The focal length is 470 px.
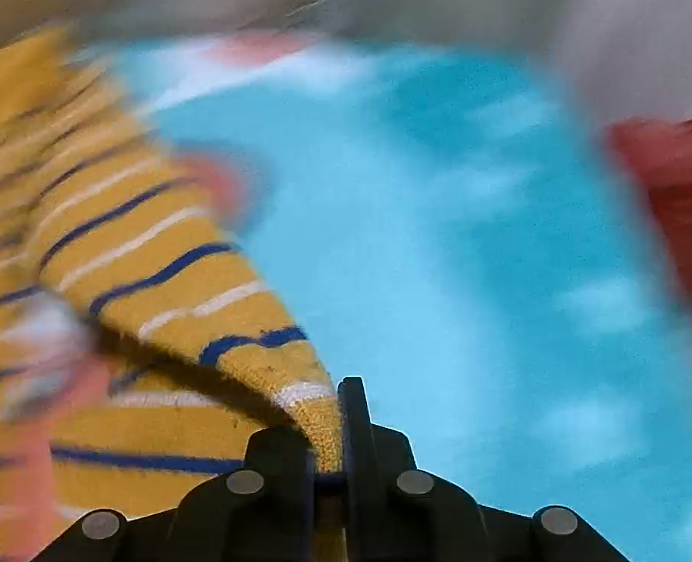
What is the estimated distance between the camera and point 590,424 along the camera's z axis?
180 mm

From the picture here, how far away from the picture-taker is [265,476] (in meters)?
0.082

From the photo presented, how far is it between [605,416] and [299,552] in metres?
0.173

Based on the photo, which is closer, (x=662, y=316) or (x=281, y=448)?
(x=281, y=448)

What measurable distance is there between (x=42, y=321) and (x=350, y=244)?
0.459 feet

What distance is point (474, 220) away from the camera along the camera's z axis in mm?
234

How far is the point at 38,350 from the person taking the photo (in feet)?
0.516

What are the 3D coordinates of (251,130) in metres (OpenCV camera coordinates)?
(-0.051, -0.082, 0.243)

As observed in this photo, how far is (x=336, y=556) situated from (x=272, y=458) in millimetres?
27

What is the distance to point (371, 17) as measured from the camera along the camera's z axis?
37.8 centimetres

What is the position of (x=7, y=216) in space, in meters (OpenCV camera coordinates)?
(-0.165, -0.030, 0.183)

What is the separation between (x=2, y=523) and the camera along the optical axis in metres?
0.118

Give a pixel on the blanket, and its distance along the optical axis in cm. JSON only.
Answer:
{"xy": [452, 278], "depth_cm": 21.1}

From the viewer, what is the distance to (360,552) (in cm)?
6.7

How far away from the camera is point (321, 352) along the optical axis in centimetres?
18.1

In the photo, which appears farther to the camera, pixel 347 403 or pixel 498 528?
pixel 347 403

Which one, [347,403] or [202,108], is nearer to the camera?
[347,403]

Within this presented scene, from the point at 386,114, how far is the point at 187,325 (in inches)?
7.59
